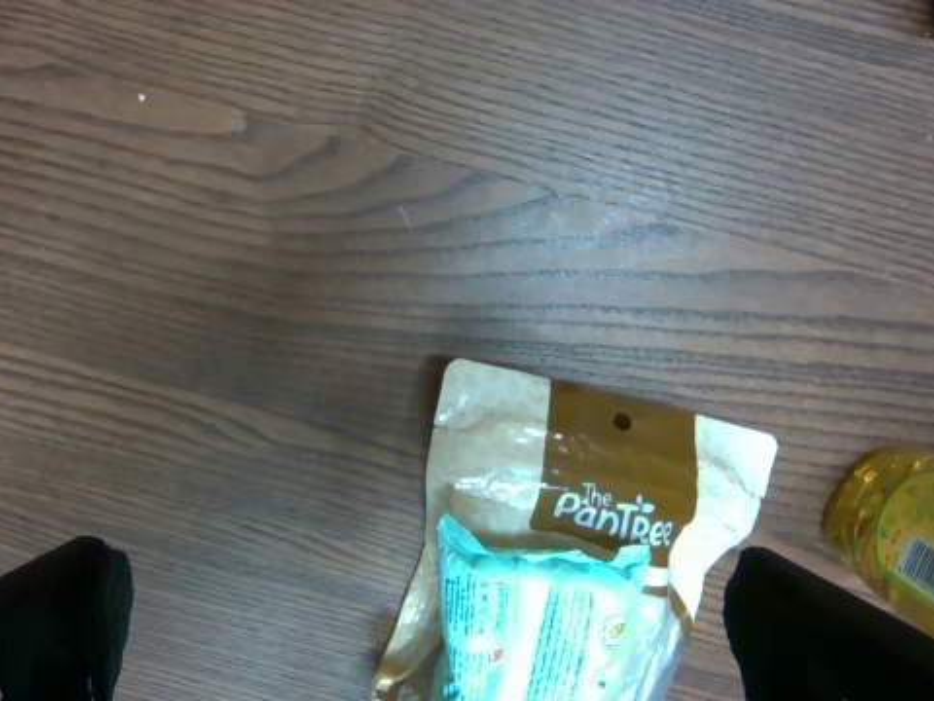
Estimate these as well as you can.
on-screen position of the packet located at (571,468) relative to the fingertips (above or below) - above
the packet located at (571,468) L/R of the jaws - right
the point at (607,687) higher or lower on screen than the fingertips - lower
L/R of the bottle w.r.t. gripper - right
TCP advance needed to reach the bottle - 11.0 centimeters
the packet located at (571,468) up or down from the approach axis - down
